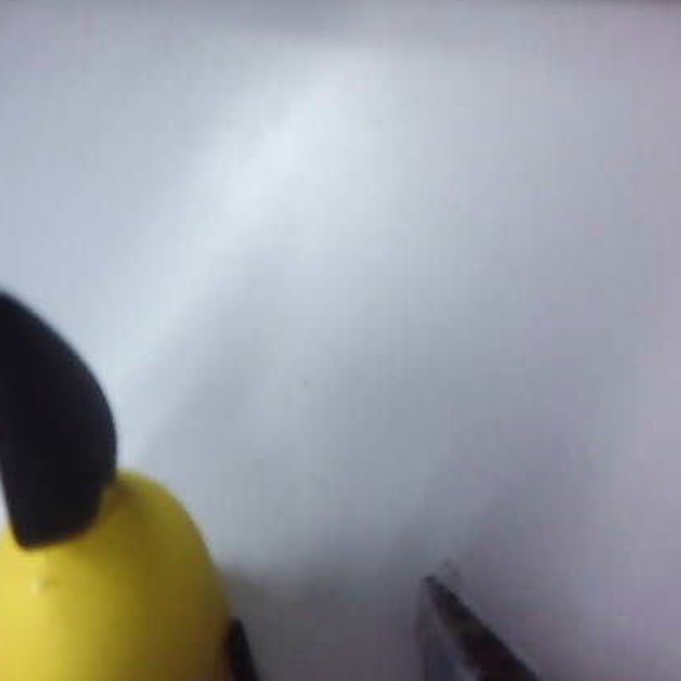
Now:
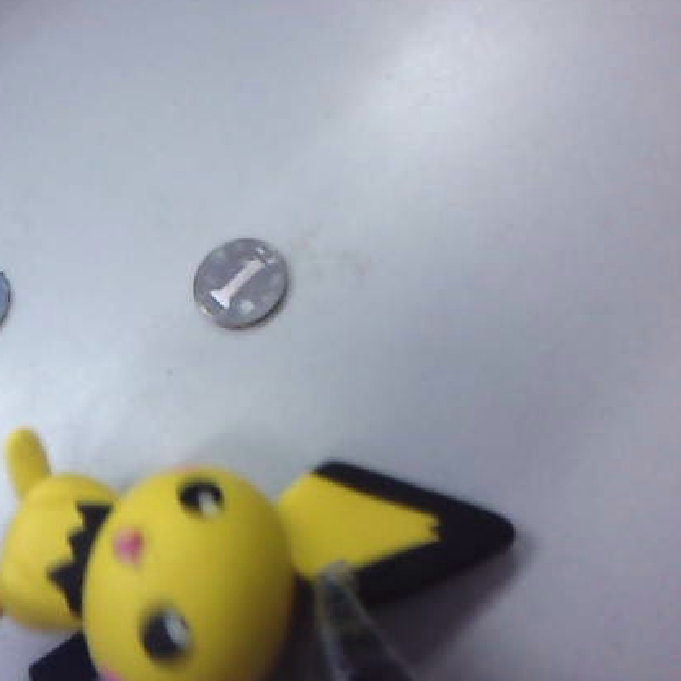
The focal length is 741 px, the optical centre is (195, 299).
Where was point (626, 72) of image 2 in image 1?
[187, 435]
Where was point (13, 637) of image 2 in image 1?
out of view
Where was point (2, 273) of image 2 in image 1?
out of view
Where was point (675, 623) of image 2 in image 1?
out of view
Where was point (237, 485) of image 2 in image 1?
out of view
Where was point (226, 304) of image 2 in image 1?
out of view
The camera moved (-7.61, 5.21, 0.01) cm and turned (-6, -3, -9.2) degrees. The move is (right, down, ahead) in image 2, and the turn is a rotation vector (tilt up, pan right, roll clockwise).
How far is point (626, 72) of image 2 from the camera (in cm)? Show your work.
Same point in image 1: (187, 435)
Lens distortion: small
With the camera's turn undone = (187, 435) rotated by (6, 3, 9.2) degrees = (210, 356)
Disparity in x = 210 - 626 = -416 px
Pixels from centre = 210 - 195 = 15 px
Depth = (focal length × move right - pixels from centre × move ahead) / disparity = (741 × (-7.61) - 15 × 0.01) / (-416) = (-5639.01 - 0.15) / (-416) = -5639.16 / (-416) = 13.6 cm
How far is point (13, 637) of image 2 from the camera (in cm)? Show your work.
Same point in image 1: out of view, so can't triangulate
Estimated depth ≈ 13.0 cm
